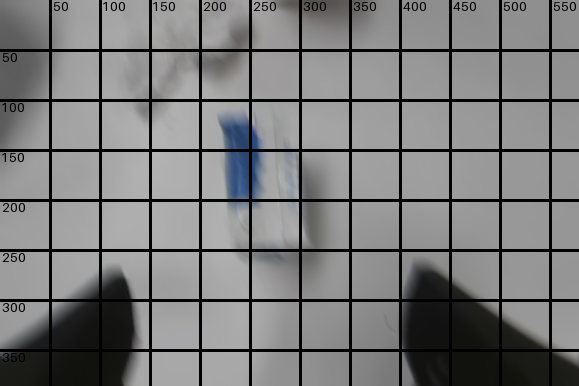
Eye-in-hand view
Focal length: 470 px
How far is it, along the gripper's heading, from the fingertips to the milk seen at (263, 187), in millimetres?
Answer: 98 millimetres
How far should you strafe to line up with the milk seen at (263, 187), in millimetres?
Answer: left: 2 millimetres
